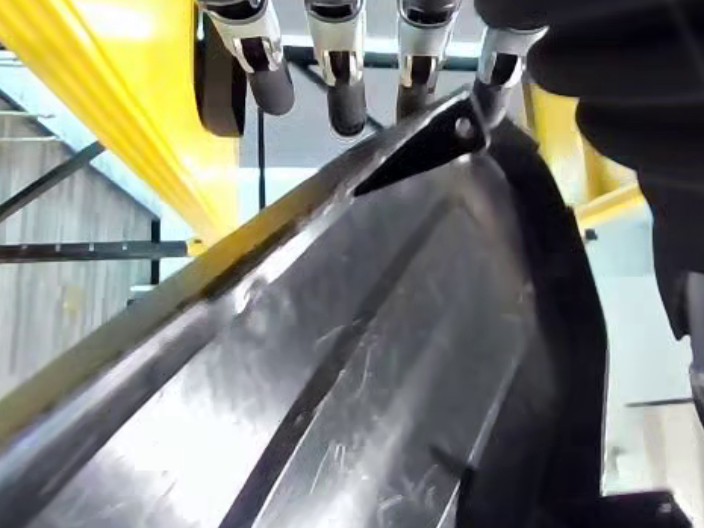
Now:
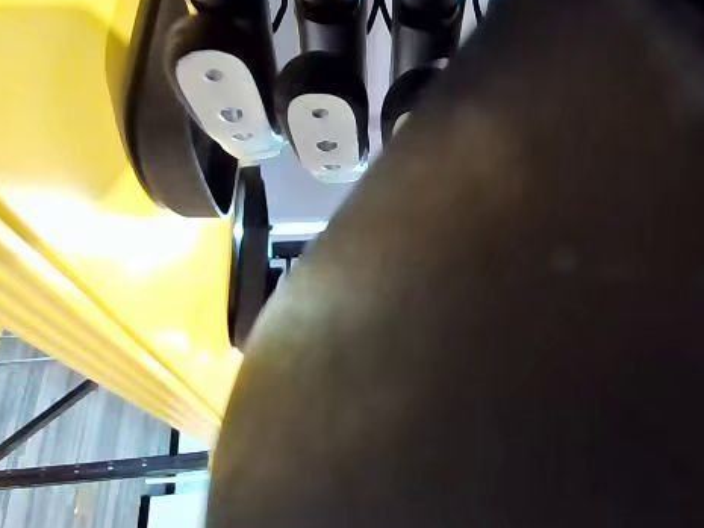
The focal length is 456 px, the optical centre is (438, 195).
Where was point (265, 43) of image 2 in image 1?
on the gripper
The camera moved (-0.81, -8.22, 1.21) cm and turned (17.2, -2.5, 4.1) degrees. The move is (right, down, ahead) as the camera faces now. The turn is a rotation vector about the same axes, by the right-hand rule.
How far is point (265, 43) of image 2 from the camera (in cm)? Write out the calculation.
Match in image 1: it moves with the camera, so can't triangulate
Depth by eye ≈ 9.2 cm
